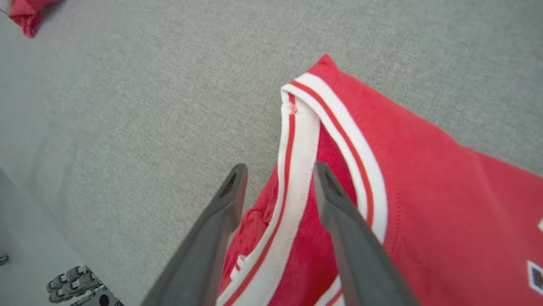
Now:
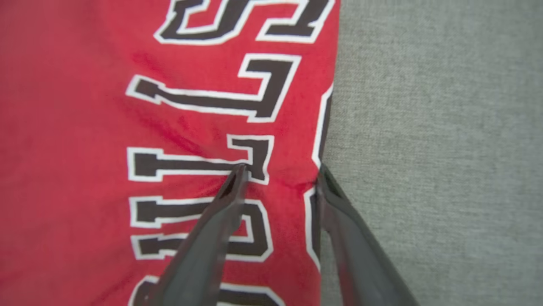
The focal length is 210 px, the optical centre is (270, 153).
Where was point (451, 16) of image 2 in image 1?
out of view
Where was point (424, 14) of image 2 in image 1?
out of view
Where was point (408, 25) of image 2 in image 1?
out of view
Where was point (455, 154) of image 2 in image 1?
out of view
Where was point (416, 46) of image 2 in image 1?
out of view
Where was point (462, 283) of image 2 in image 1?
out of view
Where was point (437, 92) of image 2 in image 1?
out of view
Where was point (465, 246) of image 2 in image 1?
out of view
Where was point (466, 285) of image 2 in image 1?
out of view
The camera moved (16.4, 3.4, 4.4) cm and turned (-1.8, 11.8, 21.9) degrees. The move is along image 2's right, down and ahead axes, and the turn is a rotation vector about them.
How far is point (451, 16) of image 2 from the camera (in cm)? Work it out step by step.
In image 1: out of view, so can't triangulate
Estimated depth ≈ 9.8 cm
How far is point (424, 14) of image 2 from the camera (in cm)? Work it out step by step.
In image 1: out of view, so can't triangulate
Estimated depth ≈ 9.8 cm
